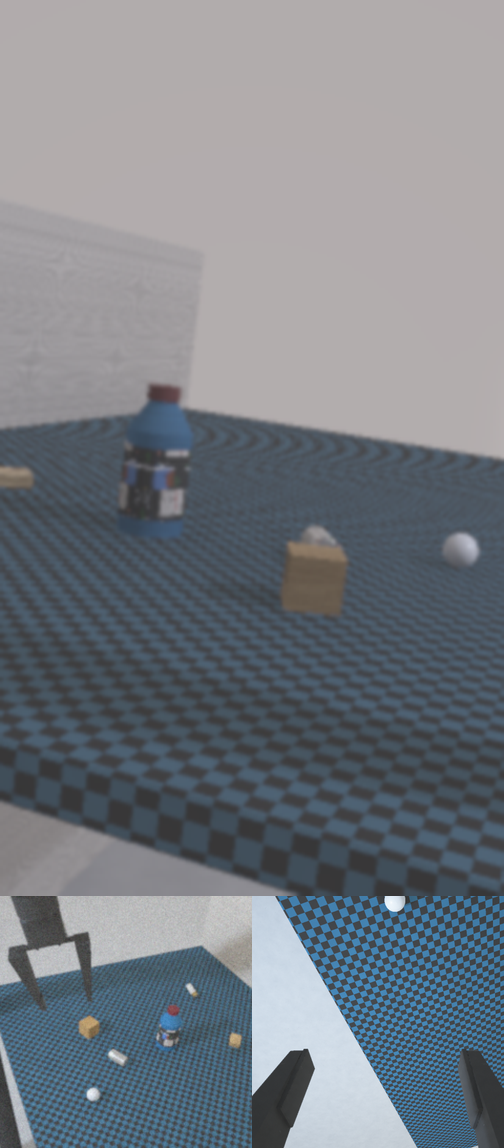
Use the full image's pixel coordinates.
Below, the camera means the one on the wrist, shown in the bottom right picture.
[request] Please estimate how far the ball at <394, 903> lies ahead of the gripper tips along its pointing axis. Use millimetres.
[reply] 288 millimetres.
